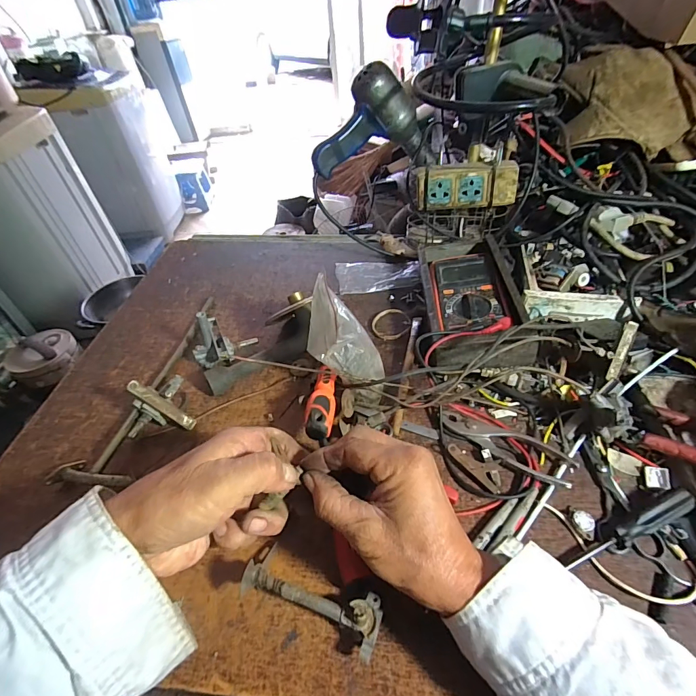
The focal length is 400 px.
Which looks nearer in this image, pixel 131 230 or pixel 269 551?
pixel 269 551

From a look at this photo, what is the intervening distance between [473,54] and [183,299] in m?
0.502

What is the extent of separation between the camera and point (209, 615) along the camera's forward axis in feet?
0.997

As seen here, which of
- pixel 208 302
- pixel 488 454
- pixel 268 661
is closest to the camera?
pixel 268 661

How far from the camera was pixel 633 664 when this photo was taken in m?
0.211

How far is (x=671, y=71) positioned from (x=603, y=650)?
0.747 m

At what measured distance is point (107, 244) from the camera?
1894mm

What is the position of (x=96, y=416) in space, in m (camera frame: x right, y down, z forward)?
(-0.281, 0.076, 0.443)

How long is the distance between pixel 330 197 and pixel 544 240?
187.7 centimetres

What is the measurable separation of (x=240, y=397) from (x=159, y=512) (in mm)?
231

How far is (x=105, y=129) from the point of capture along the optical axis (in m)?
2.035

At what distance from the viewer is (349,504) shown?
26.1cm

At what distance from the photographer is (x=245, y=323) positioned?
1.803 ft

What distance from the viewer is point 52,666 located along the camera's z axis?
0.208 meters

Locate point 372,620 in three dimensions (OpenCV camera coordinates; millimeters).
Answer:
(17, 191, 278)

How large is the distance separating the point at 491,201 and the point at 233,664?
58.7cm

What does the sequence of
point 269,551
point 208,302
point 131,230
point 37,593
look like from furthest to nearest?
point 131,230 → point 208,302 → point 269,551 → point 37,593

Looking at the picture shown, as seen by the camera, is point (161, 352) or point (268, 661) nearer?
point (268, 661)

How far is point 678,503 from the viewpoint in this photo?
326mm

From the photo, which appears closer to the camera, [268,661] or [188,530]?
[188,530]

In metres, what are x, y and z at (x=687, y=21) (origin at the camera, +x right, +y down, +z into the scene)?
(0.458, -0.440, 0.534)

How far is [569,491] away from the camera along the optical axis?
1.195 feet

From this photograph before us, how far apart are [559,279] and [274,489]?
45.4cm
